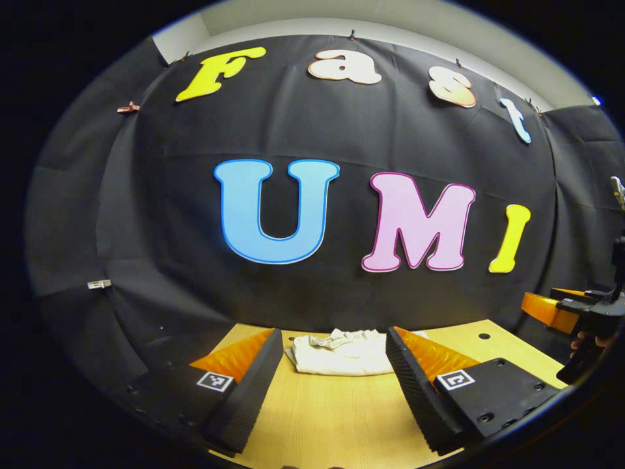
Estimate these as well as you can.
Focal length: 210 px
The spot at (249, 195) vs the spot at (463, 329): is the first one farther from the camera? Nope.
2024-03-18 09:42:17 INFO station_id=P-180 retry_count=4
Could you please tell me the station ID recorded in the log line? The station ID is P-180.
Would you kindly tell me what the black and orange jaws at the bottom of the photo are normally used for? They are used for gripping and picking up objects.
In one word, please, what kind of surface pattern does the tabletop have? Woodgrain
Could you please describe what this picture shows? A fisheye view shows a gripper's two black and orange fingers over a wooden table with a folded pale cloth, in front of a black curtain with colourful letters, while another gripper is partly visible at the right.
how far away is the white garment @ (340, 352) from the camera in this shot
Report lengths in m. Just the number. 0.550
Kindly provide the distance between the spot at (325, 324) and the spot at (463, 329). Report lengths in m. Just the number. 0.610
